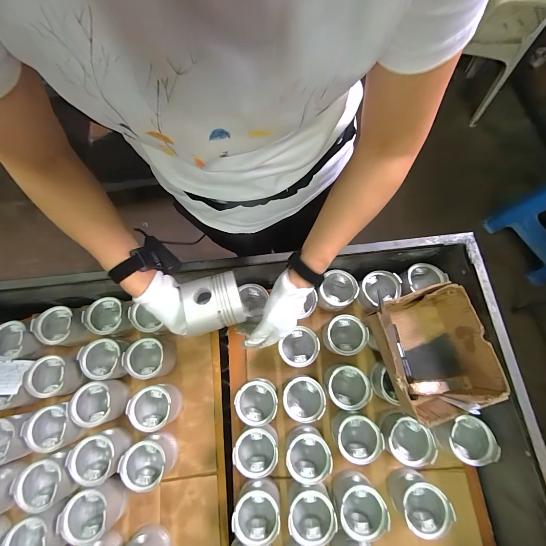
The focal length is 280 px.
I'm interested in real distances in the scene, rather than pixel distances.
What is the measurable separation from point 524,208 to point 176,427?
1.482m

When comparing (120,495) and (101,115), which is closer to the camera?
(101,115)

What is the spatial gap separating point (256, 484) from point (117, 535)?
0.955ft

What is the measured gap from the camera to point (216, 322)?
42.0 centimetres

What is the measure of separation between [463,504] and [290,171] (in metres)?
0.737

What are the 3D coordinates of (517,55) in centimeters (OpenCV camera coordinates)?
(96.2, -85.7, 108.0)

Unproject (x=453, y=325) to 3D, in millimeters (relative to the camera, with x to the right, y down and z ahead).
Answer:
(358, 103, 559)

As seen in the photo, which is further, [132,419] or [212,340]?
[212,340]

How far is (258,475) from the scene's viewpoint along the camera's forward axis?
53.8cm

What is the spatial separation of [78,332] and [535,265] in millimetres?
1594

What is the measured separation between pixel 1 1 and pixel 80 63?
4.1 cm

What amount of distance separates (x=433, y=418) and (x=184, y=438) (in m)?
0.501

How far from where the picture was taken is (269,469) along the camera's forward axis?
0.545 meters

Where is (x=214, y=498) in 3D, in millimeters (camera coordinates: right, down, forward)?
(-122, 471, 596)

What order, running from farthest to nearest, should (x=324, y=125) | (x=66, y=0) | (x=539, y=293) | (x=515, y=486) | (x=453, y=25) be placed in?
(x=539, y=293) → (x=515, y=486) → (x=324, y=125) → (x=453, y=25) → (x=66, y=0)

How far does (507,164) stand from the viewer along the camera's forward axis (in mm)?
1479

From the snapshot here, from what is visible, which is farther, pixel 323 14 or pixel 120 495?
pixel 120 495

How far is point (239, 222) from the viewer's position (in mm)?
448

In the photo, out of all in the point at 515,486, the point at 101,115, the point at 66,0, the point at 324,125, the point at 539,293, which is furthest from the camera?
the point at 539,293

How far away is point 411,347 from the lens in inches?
22.31

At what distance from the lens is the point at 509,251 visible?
1208mm

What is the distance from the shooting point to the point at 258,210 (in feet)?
1.370

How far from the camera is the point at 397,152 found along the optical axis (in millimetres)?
309
